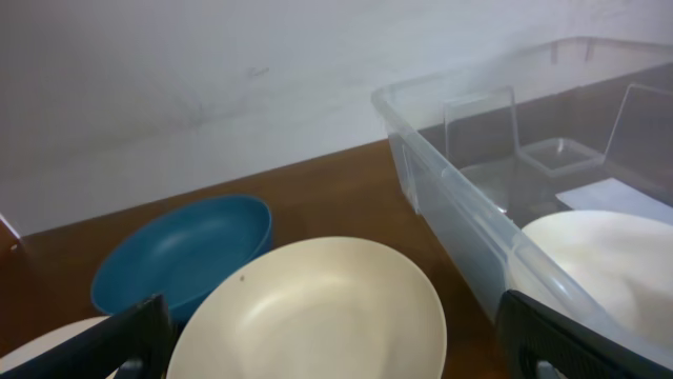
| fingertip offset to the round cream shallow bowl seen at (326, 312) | 10 mm to the left, 168 mm down, 163 mm forward. |
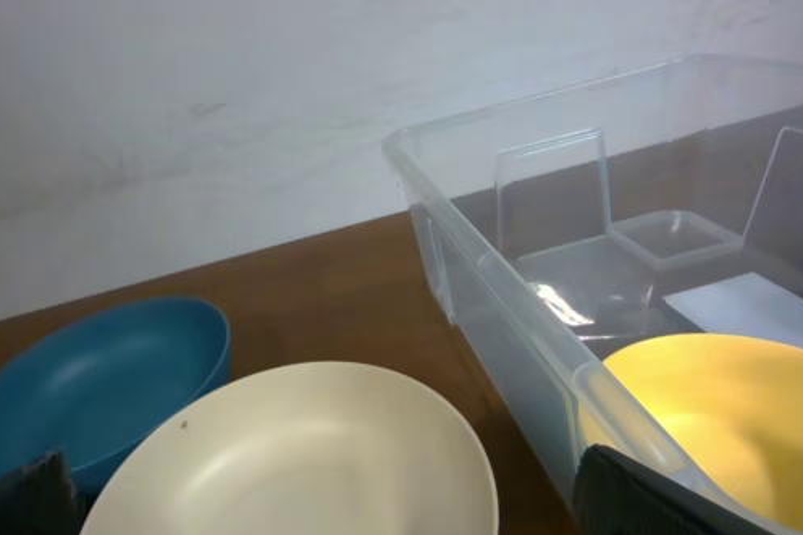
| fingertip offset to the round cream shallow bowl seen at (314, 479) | 10 mm to the left, 165 mm down, 161 mm forward. |
